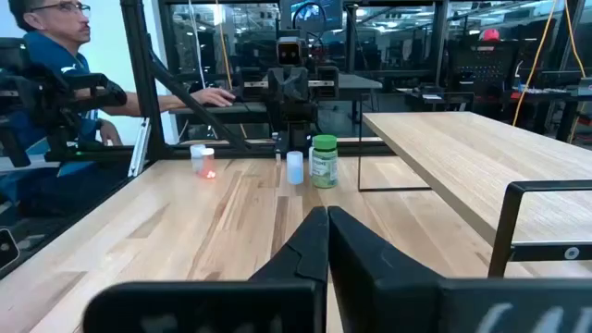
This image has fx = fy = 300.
(1) Along the approach axis only, how far from the fingertips to the bottle located at [324, 141] in cm? Round it. Tell me briefly.
Solution: 44 centimetres along the approach axis.
